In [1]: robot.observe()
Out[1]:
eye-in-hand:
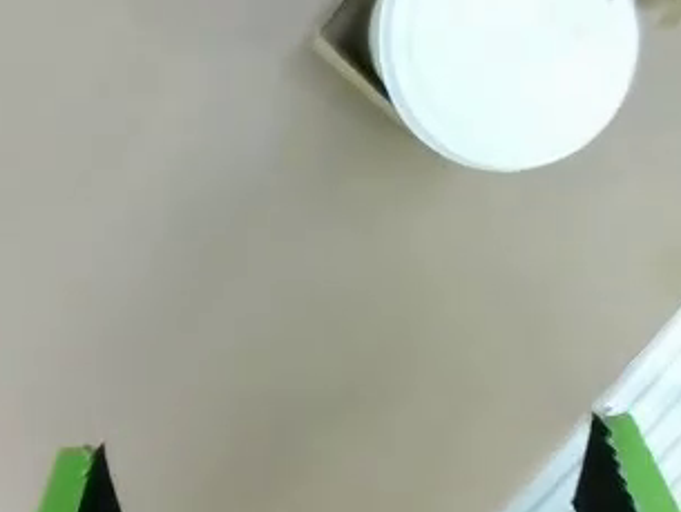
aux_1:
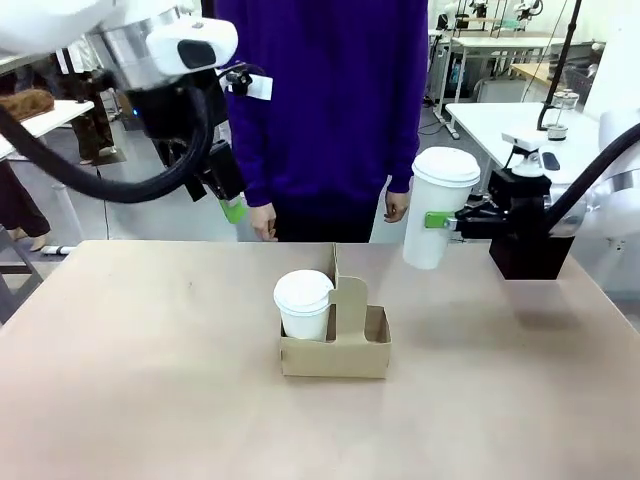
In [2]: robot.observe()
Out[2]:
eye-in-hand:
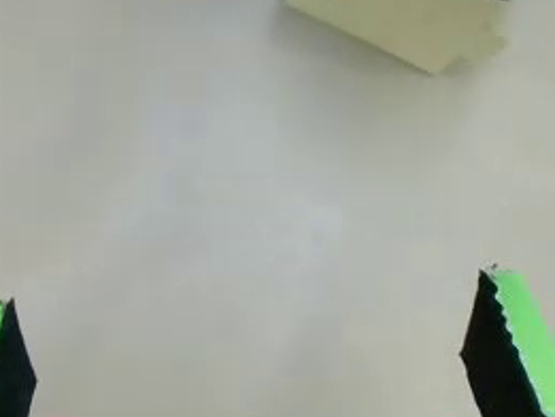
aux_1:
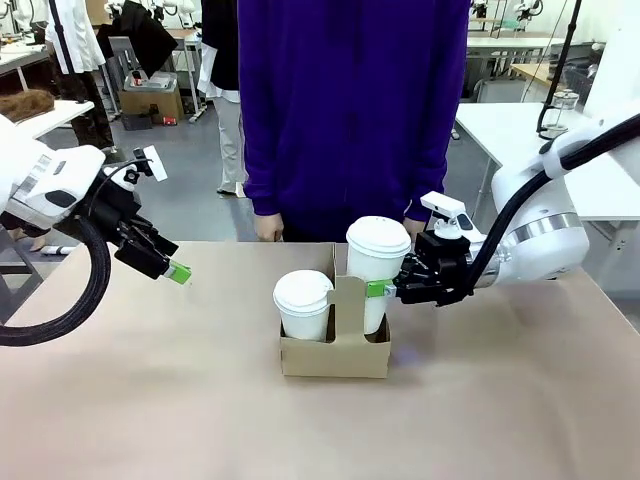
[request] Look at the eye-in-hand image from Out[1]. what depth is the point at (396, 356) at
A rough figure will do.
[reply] 459 mm.
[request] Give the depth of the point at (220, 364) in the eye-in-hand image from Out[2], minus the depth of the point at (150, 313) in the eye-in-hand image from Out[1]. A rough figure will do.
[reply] -106 mm.
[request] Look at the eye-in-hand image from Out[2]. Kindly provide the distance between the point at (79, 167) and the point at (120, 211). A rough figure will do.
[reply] 28 mm.
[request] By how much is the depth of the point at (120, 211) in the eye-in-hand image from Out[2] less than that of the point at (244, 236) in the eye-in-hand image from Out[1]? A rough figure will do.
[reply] 97 mm.
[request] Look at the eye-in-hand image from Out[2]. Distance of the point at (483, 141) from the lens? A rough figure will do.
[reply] 370 mm.
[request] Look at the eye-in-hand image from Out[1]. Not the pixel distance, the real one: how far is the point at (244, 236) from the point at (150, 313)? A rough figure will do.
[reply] 69 mm.
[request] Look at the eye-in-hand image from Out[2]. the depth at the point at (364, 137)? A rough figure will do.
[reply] 363 mm.
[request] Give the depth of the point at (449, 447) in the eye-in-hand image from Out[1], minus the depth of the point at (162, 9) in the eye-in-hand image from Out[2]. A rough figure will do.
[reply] 114 mm.
